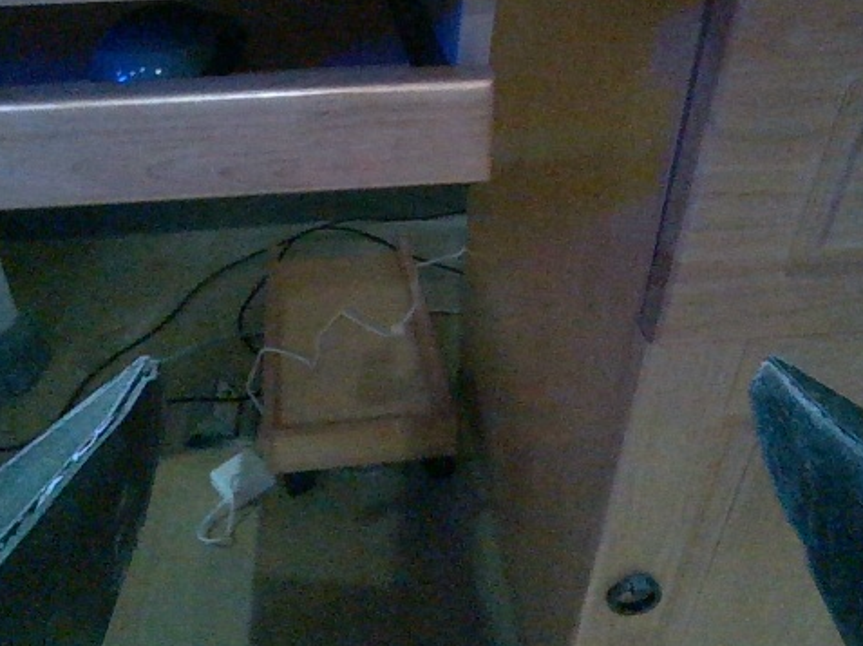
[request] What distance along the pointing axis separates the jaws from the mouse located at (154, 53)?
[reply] To be level with the mouse located at (154, 53), the gripper must still advance 22.2 centimeters.
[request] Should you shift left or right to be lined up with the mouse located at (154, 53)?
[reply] To line up with the mouse located at (154, 53), the gripper must shift left.
